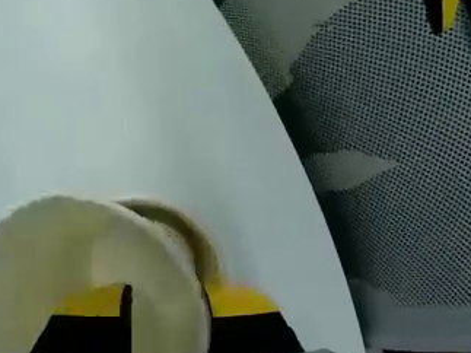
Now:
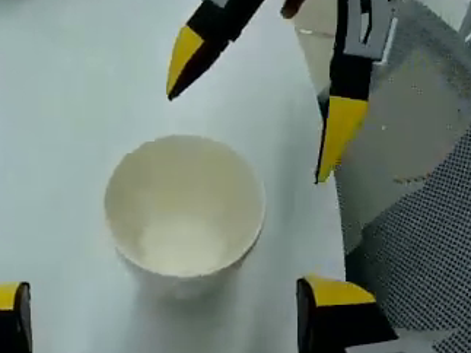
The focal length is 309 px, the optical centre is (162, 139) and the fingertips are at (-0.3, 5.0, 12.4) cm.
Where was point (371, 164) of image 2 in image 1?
[283, 18]
